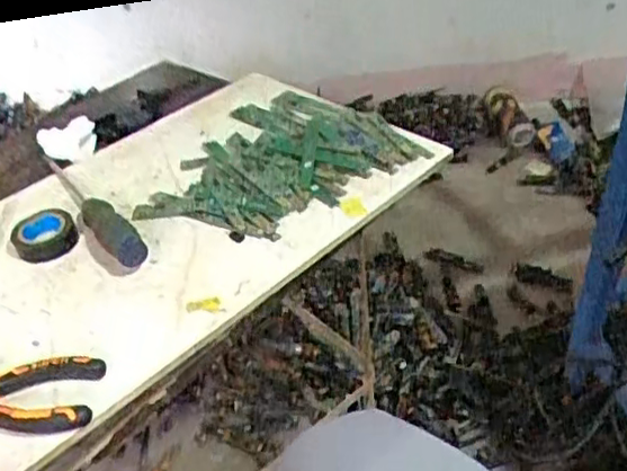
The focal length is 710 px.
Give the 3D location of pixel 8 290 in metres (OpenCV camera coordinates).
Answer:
(-0.247, 0.044, 0.593)

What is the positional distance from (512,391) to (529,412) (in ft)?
0.133

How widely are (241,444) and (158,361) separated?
1.612 feet

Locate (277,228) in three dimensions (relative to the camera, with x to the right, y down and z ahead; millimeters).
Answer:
(-31, -6, 626)

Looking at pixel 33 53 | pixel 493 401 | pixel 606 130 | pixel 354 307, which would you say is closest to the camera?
pixel 493 401

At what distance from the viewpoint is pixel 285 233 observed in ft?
2.019

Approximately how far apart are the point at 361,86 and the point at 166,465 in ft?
2.507

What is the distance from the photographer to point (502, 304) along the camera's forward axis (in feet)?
3.484

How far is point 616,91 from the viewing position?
3.752 ft

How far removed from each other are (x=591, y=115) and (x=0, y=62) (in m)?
1.130

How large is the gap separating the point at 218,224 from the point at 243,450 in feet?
1.502

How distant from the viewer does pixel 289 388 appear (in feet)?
3.334

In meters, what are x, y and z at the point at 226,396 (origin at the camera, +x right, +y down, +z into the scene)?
(-0.121, 0.224, 1.002)

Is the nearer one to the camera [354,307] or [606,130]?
[354,307]

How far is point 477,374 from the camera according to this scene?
38.81 inches

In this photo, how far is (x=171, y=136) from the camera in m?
0.730

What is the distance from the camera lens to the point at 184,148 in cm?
72.5

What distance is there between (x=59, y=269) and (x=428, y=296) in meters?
0.616

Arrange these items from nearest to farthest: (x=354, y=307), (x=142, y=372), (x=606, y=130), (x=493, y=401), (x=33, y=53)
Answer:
(x=142, y=372)
(x=493, y=401)
(x=354, y=307)
(x=606, y=130)
(x=33, y=53)

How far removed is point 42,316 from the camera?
1.865ft

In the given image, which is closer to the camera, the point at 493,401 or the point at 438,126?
the point at 493,401

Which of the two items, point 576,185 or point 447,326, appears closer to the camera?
point 447,326

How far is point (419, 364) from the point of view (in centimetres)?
100.0
